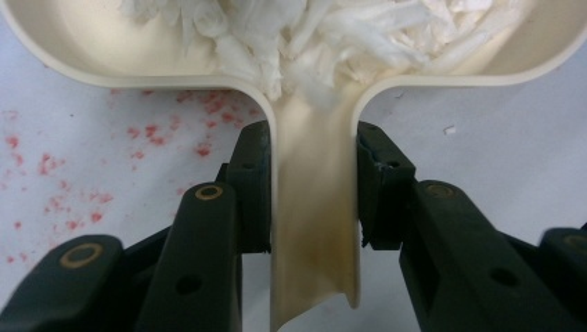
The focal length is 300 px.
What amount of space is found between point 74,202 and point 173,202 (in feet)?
0.130

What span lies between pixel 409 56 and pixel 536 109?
7.5 cm

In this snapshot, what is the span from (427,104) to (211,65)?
3.41 inches

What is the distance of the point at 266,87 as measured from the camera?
9.5cm

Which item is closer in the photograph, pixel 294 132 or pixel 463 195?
pixel 463 195

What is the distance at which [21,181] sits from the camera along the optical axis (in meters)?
0.118

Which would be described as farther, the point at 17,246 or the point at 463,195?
the point at 17,246

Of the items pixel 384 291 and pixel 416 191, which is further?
pixel 384 291

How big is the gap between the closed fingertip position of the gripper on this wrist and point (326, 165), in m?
0.012

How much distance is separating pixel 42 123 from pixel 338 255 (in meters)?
0.122

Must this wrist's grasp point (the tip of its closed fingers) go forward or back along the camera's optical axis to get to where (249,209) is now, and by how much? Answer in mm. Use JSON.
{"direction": "back", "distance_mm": 34}

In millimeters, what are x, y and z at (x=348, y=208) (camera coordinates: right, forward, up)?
(17, 97, -13)

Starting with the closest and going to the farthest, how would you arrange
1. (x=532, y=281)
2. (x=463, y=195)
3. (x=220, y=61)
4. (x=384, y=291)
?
(x=532, y=281), (x=463, y=195), (x=220, y=61), (x=384, y=291)

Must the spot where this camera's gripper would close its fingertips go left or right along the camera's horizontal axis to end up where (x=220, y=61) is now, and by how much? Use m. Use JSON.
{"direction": "left", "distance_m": 0.028}

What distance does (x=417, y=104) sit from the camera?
0.406 feet

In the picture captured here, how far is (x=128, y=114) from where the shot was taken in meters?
0.116

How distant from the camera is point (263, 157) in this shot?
7.8cm

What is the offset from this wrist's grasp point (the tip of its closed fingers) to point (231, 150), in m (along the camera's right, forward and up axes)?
(-0.030, 0.014, 0.002)

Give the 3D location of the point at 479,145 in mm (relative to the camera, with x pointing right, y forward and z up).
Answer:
(80, 129, 9)

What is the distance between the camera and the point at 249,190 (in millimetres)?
73

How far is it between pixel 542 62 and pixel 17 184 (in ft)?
0.620

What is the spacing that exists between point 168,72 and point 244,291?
0.097 m

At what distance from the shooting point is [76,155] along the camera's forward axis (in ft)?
0.385

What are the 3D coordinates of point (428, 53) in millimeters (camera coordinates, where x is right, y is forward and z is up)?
(44, 99, 37)

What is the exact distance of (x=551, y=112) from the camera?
0.423 ft

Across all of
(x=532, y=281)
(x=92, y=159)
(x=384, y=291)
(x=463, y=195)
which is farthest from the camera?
(x=384, y=291)

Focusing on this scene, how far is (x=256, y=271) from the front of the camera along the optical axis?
13.4 cm
